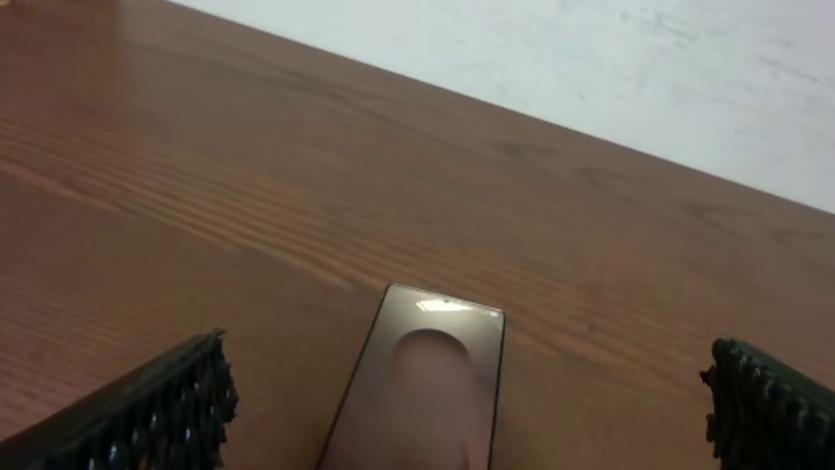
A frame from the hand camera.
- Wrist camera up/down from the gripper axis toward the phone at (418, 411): Down
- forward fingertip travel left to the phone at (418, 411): 116 mm
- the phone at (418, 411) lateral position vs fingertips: 33 mm left
